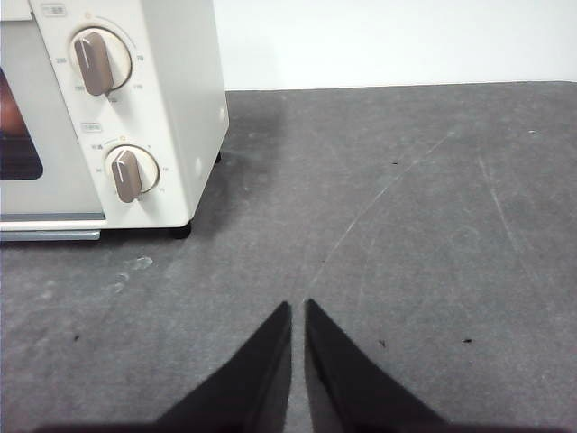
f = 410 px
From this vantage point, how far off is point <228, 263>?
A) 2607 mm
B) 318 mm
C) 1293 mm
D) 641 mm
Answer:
B
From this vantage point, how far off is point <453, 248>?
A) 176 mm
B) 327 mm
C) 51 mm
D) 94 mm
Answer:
B
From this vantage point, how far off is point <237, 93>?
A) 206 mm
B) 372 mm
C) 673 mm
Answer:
C
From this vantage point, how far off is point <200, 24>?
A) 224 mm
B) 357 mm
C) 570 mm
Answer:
B
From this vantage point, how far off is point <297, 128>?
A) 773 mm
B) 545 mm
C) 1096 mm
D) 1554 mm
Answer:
B
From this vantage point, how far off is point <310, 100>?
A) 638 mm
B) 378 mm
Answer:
A
